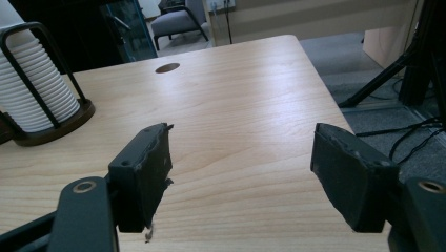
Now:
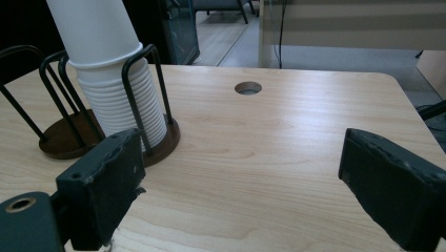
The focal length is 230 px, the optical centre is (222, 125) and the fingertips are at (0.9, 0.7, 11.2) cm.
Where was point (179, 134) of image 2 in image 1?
[93, 111]
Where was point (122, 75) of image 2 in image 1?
[1, 47]
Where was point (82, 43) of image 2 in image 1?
out of view
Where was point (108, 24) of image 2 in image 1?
out of view
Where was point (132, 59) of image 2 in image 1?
[7, 30]
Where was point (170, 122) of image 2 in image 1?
[85, 102]
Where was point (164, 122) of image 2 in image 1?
[76, 102]
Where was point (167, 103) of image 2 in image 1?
[78, 87]
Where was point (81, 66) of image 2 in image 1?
out of view
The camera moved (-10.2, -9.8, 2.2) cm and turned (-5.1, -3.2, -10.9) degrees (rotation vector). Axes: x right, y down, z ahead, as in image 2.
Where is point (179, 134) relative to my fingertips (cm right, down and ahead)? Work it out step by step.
Match in image 1: (93, 111)
Lens distortion: small
Corrected for the turn = (93, 111) rotated by (5.1, 3.2, 10.9) degrees = (114, 68)
Disparity in y = 68 − 134 = -66 px
Pixels from centre = 68 − 125 = -57 px
Depth = (focal length × move down − pixels from centre × move ahead) ÷ disparity = (230 × (-9.8) − (-57) × 2.2) ÷ (-66) = (-2254 − (-125.4)) ÷ (-66) = -2128.6 ÷ (-66) = 32.3 cm
Right of the camera = (x − centre x) × depth ÷ focal length = (179 − 222) × 32.3 ÷ 230 = -6.0 cm
Down from the camera = (y − centre y) × depth ÷ focal length = (134 − 125) × 32.3 ÷ 230 = 1.3 cm
From the fingertips = (right, down, depth) − fingertips = (-6.0, 1.3, 32.3) − (0.9, 0.7, 11.2) = (-6.9, 0.6, 21.1) cm
Between the fingers? no
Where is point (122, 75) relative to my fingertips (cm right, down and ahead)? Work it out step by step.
Match in image 1: (1, 47)
Lens distortion: small
Corrected for the turn = (1, 47) rotated by (5.1, 3.2, 10.9) degrees = (36, -12)
Disparity in y = -12 − 75 = -87 px
Pixels from centre = -12 − 125 = -137 px
Depth = (focal length × move down − pixels from centre × move ahead) ÷ disparity = (230 × (-9.8) − (-137) × 2.2) ÷ (-87) = (-2254 − (-301.4)) ÷ (-87) = -1952.6 ÷ (-87) = 22.4 cm
Right of the camera = (x − centre x) × depth ÷ focal length = (122 − 222) × 22.4 ÷ 230 = -9.7 cm
Down from the camera = (y − centre y) × depth ÷ focal length = (75 − 125) × 22.4 ÷ 230 = -4.9 cm
From the fingertips = (right, down, depth) − fingertips = (-9.7, -4.9, 22.4) − (0.9, 0.7, 11.2) = (-10.6, -5.6, 11.2) cm
Between the fingers? no
